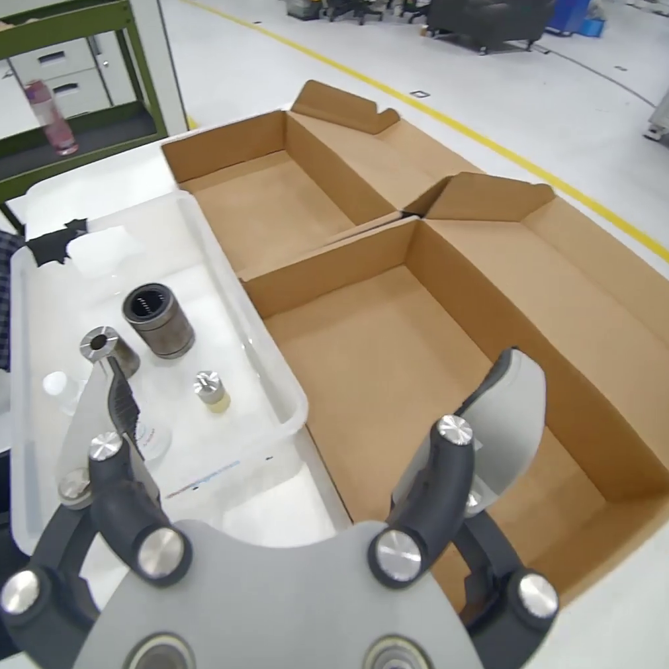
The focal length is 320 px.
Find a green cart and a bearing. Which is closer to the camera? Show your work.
Green cart: pixel (14, 51), depth: about 65.3 cm
Bearing: pixel (157, 322), depth: about 30.0 cm
Compare the depths: 30.0 < 65.3
Closer: bearing
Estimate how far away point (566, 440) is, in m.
0.276
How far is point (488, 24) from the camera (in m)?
2.617
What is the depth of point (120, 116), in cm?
109.9
